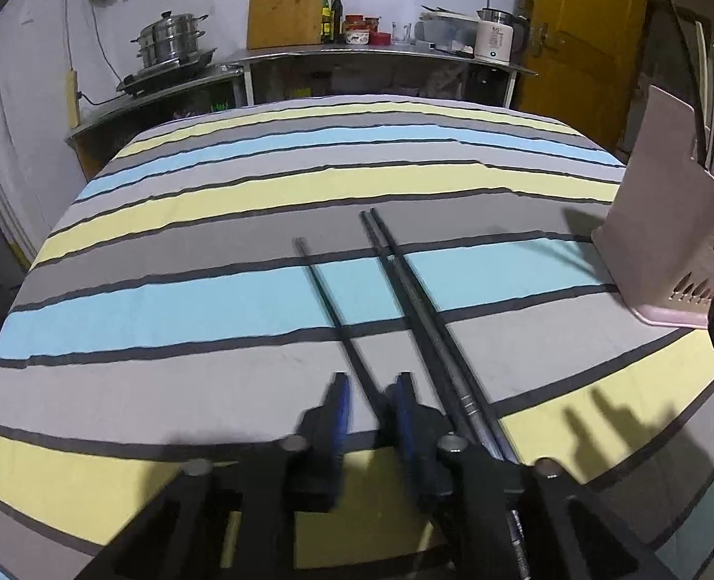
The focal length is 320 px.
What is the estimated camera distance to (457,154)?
0.887 ft

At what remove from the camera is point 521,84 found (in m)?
1.035

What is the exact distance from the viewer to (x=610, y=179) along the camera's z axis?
0.290m

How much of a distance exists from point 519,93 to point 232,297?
1.493 m

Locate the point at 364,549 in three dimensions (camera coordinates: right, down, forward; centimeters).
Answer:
(0.1, 9.0, 8.3)

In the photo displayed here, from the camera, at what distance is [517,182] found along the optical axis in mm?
243

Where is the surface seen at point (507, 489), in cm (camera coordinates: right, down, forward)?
(3.7, 4.9, 6.0)

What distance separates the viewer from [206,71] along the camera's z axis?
81.5 cm

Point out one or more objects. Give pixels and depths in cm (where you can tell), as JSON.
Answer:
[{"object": "steel counter", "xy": [344, 49], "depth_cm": 83.9}, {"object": "yellow door", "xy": [579, 28]}, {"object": "steamer pot", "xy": [172, 40]}, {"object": "single thin dark chopstick", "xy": [334, 311], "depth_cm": 15.2}, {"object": "striped tablecloth", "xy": [223, 296], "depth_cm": 15.8}]

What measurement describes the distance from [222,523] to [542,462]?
82mm

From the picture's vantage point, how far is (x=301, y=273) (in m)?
0.168

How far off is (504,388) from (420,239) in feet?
0.329

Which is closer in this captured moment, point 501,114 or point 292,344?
point 292,344

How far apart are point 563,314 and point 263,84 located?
1362 mm

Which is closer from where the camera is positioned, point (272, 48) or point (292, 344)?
point (292, 344)

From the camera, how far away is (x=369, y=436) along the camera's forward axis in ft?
0.369

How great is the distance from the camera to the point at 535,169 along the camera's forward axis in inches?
10.60

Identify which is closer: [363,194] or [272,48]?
[363,194]
